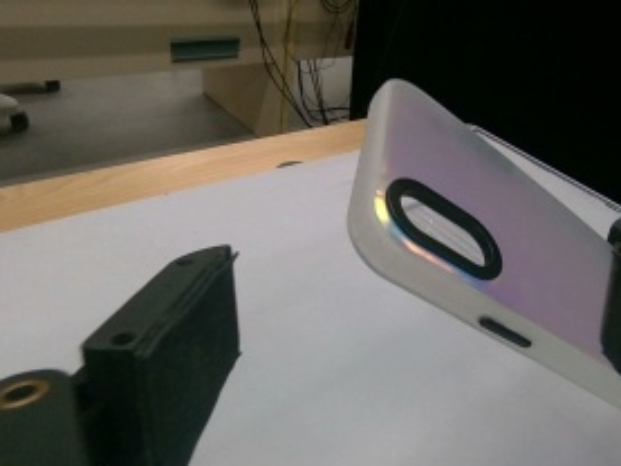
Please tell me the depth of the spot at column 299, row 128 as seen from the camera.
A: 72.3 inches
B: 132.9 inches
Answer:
A
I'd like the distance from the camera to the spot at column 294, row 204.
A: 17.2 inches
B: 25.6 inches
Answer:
A
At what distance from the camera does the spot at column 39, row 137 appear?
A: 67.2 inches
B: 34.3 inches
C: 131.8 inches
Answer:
A
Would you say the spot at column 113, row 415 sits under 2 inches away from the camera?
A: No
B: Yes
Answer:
A
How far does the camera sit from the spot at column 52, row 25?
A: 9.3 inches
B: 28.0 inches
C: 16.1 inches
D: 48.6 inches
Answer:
D
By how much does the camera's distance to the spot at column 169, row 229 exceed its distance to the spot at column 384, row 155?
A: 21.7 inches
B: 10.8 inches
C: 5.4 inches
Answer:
B
